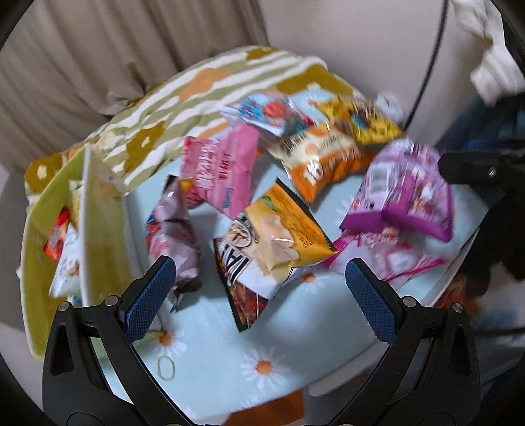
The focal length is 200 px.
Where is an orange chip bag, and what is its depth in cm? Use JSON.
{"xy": [320, 156], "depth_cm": 21.2}
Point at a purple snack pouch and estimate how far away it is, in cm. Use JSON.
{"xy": [403, 193], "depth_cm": 13.3}
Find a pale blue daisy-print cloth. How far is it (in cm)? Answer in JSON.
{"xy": [312, 329], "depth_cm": 17.1}
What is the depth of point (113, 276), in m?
0.180
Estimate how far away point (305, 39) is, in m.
0.841
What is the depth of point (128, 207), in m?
0.310
